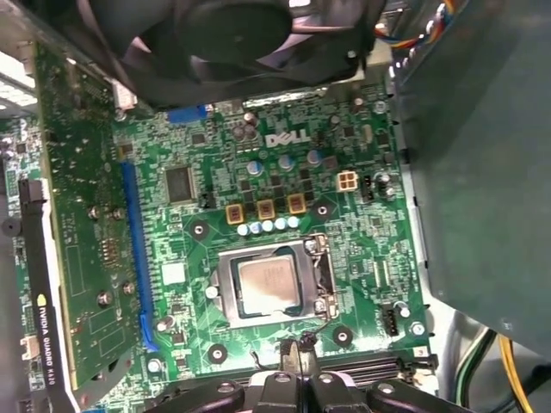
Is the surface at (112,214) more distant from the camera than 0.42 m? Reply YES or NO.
NO

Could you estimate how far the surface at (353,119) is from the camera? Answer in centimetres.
20.5

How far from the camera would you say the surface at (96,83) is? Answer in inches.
7.3

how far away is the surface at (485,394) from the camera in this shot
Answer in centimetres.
20.5

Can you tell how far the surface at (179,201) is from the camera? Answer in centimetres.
20.7

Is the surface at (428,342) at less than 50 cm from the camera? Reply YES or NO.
YES

